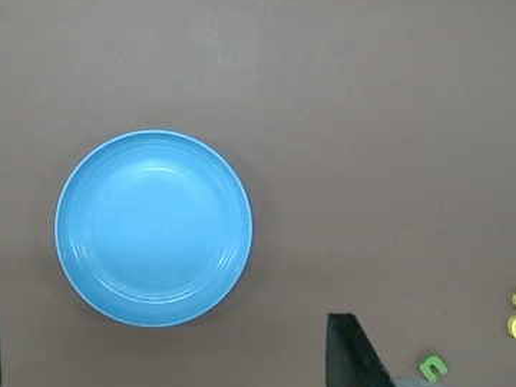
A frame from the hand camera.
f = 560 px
How deep is the blue plate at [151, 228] relative to the fingertips, in the gripper's pointing direction, in metres? Leave out the unit.
Answer:
0.404
Could you tell me how far to the left or right the blue plate is from the fingers, in metres?
Answer:
left by 0.040
